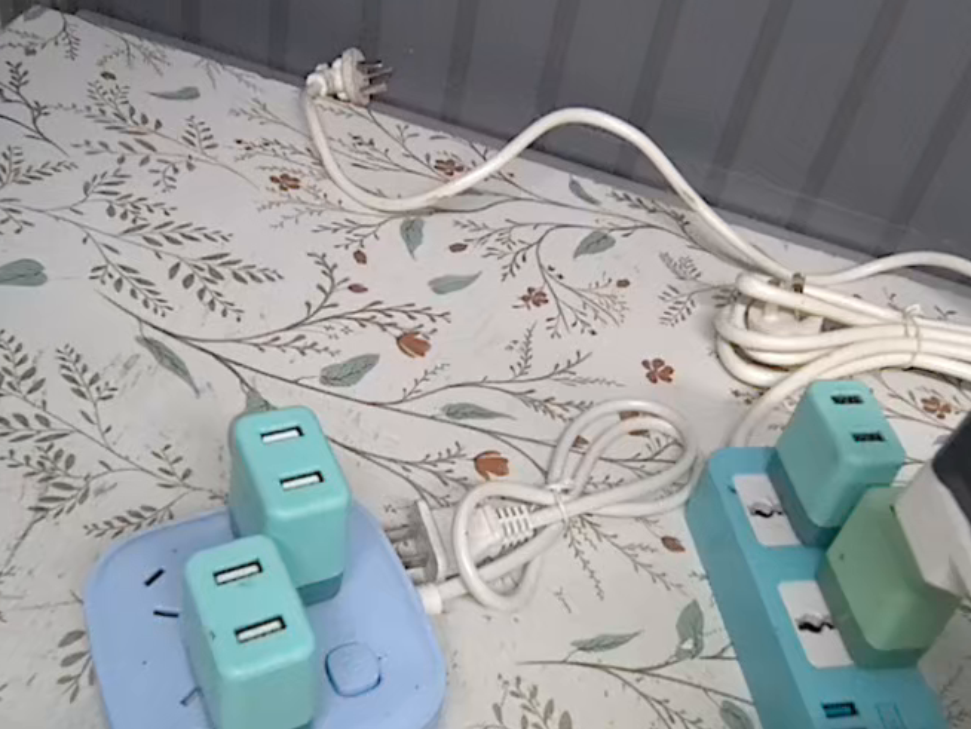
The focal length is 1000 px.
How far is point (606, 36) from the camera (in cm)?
58.1
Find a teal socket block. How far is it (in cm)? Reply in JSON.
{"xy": [248, 634], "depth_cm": 25.4}
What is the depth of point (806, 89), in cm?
57.7
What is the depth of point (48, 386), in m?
0.395
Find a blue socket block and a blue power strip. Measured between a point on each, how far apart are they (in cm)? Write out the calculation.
Blue socket block: pixel (833, 455), depth ≈ 34.8 cm
Blue power strip: pixel (852, 728), depth ≈ 32.6 cm
Gap across the image ≈ 8.3 cm
Depth gap = 34.8 - 32.6 = 2.2 cm
Total distance = √(gap across the image² + depth gap²) = √(8.3² + 2.2²) = 8.6 cm
